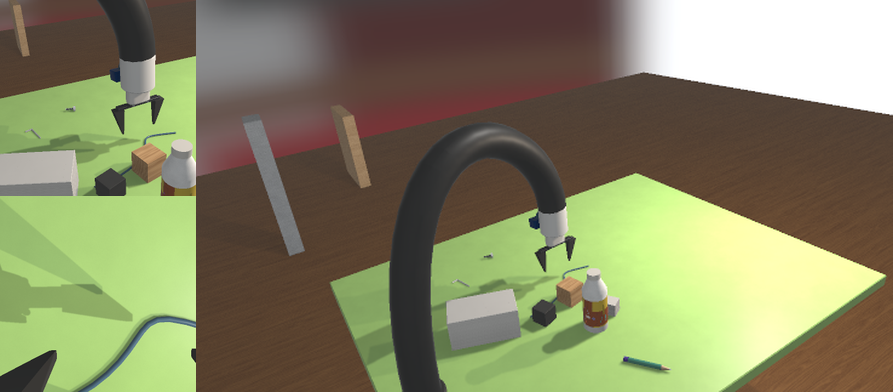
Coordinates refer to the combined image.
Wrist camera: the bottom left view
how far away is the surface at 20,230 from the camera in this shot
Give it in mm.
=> 139 mm.
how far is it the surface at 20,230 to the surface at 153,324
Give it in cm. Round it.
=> 12 cm.
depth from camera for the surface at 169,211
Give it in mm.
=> 134 mm.
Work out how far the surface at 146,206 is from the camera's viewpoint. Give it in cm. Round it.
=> 13 cm.
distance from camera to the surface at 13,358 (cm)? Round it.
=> 15 cm.
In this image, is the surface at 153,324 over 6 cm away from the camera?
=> Yes.
